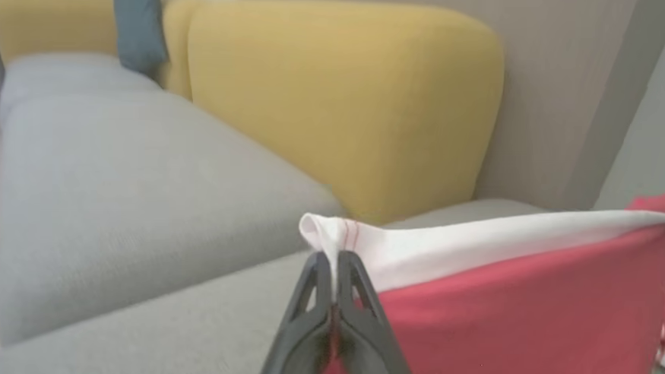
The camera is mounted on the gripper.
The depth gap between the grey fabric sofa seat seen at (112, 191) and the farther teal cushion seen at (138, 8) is 1025 millimeters.
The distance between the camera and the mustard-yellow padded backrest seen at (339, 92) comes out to 775 millimeters.
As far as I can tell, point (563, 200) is 773 millimeters from the camera.
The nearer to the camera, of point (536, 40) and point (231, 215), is point (231, 215).
